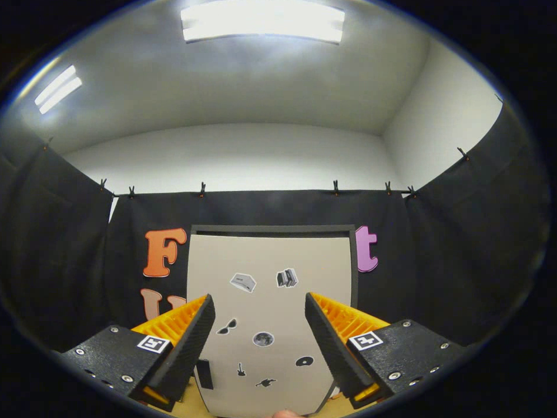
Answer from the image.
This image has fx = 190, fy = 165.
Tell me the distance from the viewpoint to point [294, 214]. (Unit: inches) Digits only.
40.3
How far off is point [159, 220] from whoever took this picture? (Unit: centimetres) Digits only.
101.5
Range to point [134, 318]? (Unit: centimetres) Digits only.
73.5
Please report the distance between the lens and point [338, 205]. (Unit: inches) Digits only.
41.1
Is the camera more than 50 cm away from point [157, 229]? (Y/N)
Y.
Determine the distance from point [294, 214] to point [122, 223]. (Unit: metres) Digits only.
1.128
